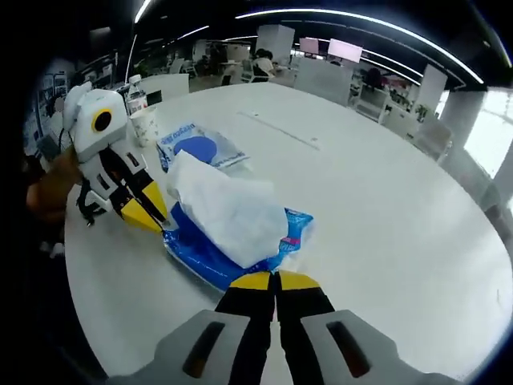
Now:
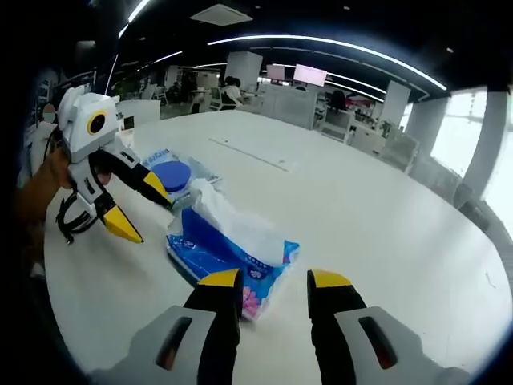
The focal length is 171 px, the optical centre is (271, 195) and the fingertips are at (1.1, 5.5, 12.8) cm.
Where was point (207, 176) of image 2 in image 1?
[233, 153]
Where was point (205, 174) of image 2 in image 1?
[231, 151]
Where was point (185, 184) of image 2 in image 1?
[209, 161]
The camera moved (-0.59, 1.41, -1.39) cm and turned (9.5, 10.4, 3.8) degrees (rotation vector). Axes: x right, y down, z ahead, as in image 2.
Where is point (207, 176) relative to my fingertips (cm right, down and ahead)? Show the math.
Match in image 1: (233, 153)
Lens distortion: too large to triangulate
Depth by eye ≈ 29.3 cm
Right of the camera ≈ -11.7 cm
Down from the camera ≈ -3.5 cm
Offset = (right, down, depth) - fingertips = (-11.7, -3.5, 29.3) - (1.1, 5.5, 12.8) = (-12.8, -9.0, 16.5) cm
Would closing now pinch that exact spot? no
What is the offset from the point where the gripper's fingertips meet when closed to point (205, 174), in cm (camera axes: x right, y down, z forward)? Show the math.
Match in image 1: (231, 151)
Lens distortion: small
With the camera's turn undone = (231, 151) rotated by (-9.5, -10.4, -3.8) degrees = (196, 182)
Shift in x = 196 - 205 = -9 px, too small to triangulate
Depth by eye ≈ 29.9 cm
Right of the camera ≈ -12.2 cm
Down from the camera ≈ -4.0 cm
Offset = (right, down, depth) - fingertips = (-12.2, -4.0, 29.9) - (1.1, 5.5, 12.8) = (-13.3, -9.5, 17.1) cm
Would closing now pinch that exact spot? no
